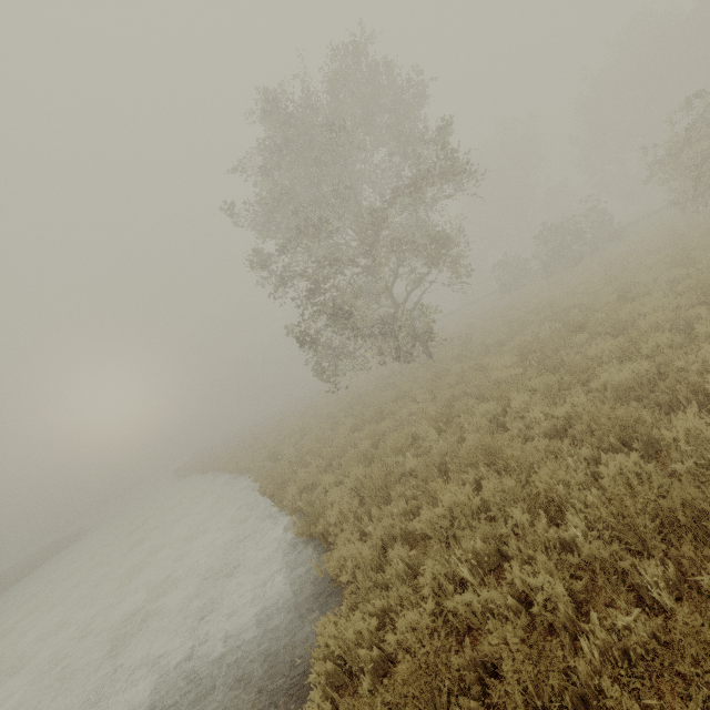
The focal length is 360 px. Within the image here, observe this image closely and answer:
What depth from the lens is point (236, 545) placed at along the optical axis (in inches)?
392

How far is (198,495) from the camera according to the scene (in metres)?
21.4

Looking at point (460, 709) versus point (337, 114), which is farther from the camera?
point (337, 114)

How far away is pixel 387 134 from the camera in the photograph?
1653 centimetres

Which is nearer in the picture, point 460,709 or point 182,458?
point 460,709

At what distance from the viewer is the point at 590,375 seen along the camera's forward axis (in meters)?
6.91

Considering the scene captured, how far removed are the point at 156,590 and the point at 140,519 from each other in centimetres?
1805

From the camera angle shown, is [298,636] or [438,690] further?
[298,636]

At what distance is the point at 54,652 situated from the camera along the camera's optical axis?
385 inches

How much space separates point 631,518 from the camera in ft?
11.1

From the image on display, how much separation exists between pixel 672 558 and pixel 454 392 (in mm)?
7110

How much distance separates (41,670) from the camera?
29.9ft

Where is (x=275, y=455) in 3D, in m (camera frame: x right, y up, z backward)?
(-3.53, -4.47, -15.80)

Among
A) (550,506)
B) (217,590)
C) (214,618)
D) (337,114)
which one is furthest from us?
(337,114)

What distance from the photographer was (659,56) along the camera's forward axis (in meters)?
28.2

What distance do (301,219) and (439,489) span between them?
13.6 m

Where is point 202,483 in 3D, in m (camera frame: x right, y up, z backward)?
(-10.54, -8.85, -24.53)

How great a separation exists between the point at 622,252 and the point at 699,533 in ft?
64.7

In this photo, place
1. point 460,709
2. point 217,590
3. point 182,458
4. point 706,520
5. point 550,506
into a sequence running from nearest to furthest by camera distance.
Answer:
1. point 460,709
2. point 706,520
3. point 550,506
4. point 217,590
5. point 182,458

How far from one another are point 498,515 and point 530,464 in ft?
3.57
